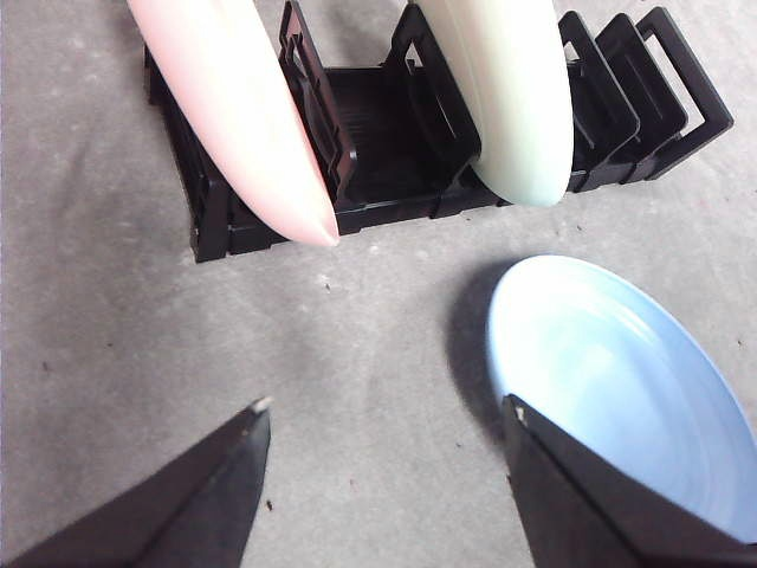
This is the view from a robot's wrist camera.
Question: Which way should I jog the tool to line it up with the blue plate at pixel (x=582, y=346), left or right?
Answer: right

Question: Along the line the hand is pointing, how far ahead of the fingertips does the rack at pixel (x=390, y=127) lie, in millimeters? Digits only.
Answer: 288

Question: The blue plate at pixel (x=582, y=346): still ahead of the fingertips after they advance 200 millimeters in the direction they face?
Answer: Yes

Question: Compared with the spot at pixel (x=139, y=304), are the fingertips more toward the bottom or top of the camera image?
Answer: Bottom

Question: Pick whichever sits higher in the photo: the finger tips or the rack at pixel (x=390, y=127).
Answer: The rack at pixel (x=390, y=127)

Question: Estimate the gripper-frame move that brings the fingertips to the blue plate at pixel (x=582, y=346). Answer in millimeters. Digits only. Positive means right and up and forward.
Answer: [136, -102, 235]

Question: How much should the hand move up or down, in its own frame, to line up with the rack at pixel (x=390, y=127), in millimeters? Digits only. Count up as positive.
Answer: 43

